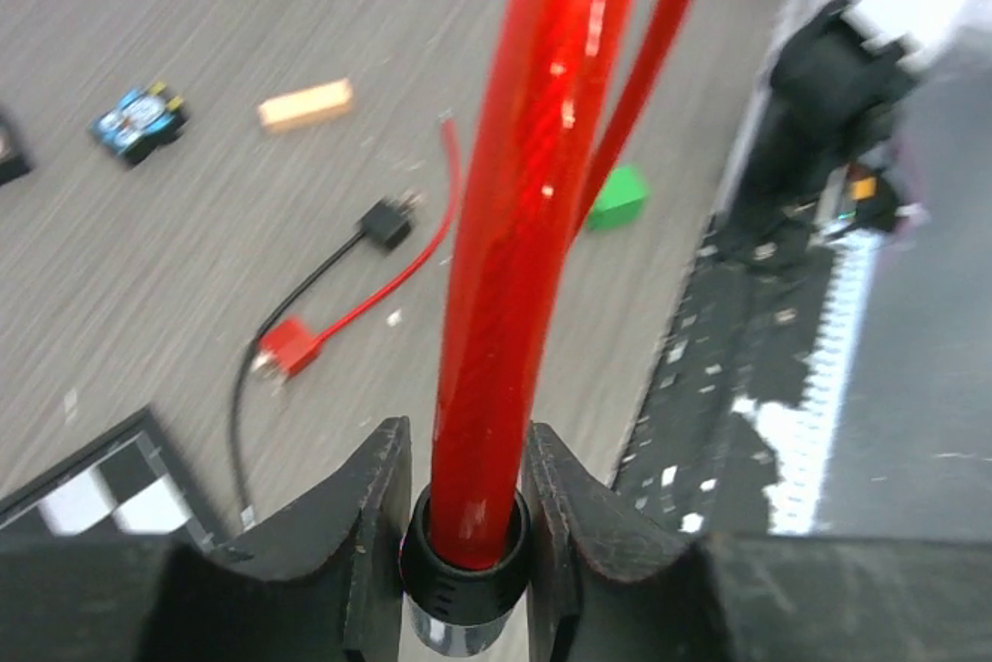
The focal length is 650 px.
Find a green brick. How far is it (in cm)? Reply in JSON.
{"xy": [620, 199], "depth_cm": 49.4}
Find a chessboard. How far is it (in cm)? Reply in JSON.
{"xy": [118, 490], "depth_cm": 41.9}
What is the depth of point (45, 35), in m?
0.60
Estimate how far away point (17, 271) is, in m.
0.50
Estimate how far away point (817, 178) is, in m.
0.49
